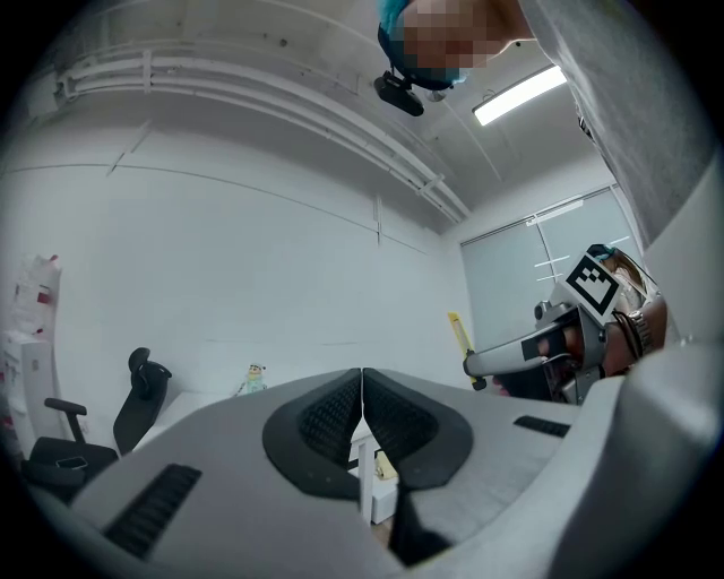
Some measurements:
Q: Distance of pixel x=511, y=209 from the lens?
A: 166.8 centimetres
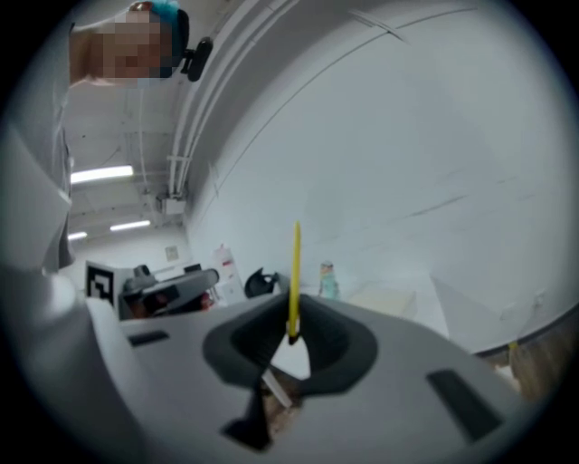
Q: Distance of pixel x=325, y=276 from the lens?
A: 64.1 centimetres
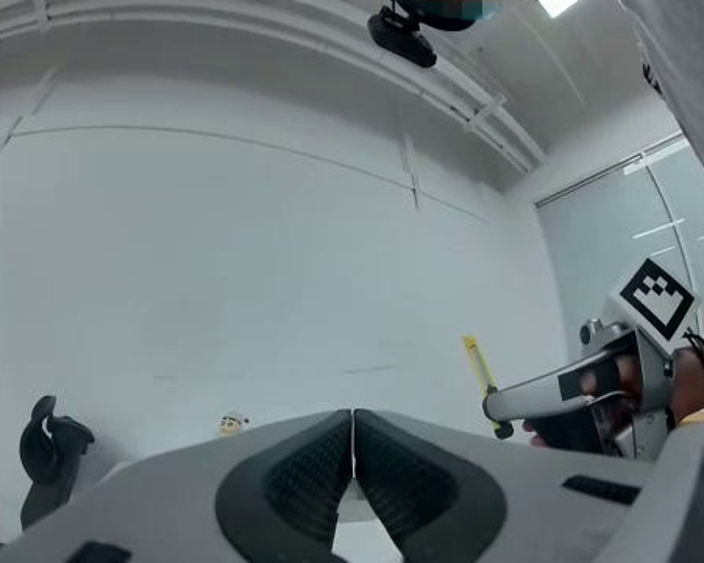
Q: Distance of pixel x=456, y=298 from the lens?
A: 137.2 centimetres
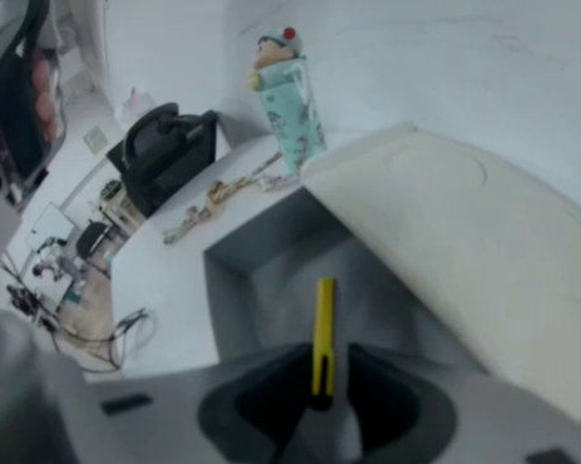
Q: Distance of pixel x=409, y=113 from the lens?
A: 28.2 centimetres
